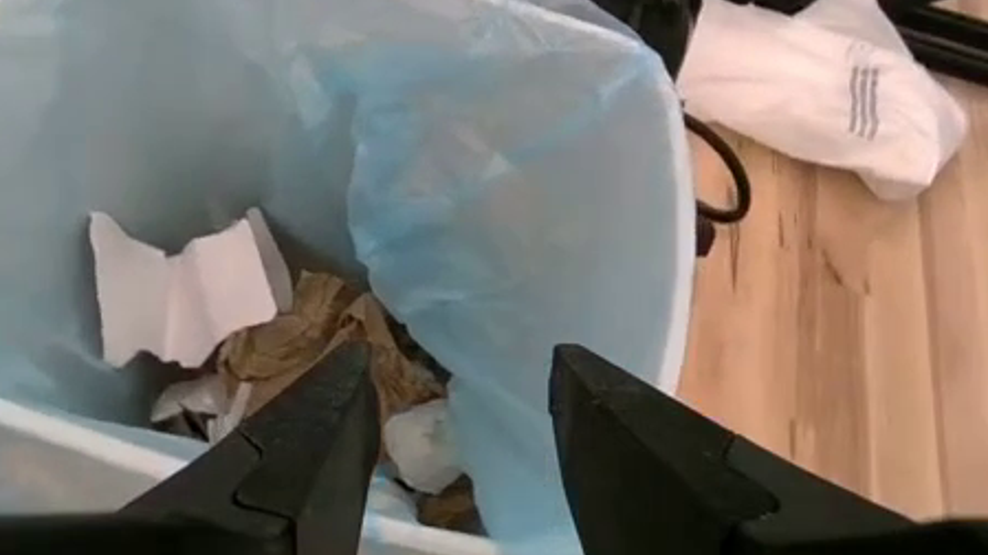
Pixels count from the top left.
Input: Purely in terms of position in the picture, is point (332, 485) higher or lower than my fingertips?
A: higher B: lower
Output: B
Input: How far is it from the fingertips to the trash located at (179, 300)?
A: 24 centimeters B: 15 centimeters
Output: A
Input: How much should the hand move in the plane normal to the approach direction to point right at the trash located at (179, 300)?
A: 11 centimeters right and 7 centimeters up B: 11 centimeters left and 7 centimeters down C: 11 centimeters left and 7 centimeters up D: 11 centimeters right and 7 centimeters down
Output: B
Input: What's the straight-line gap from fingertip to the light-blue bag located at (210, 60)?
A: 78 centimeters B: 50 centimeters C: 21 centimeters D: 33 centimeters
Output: C
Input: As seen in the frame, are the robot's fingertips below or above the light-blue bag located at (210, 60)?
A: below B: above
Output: A
